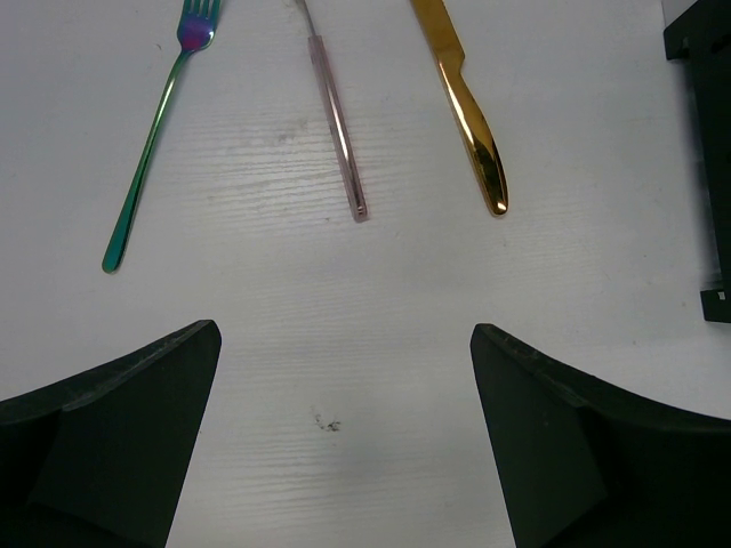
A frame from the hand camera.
1. Give the straight-line distance between the teal fork and the tool tip. Report lengths in meters. Return JSON.
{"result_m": 0.247}
2. Side of the gold knife with respect to the end effector: left or right? Return JSON.
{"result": "right"}
3. What is the forward (approach-axis) distance from the jaw tips to the gold knife? Report lengths in meters. Return JSON.
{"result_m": 0.170}
